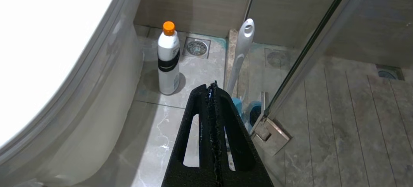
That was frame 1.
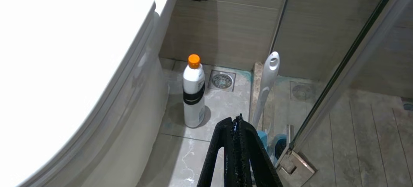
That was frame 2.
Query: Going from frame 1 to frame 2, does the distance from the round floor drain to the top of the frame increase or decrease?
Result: Increase
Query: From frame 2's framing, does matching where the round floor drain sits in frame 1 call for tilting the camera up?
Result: No
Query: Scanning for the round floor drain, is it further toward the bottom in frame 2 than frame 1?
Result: Yes
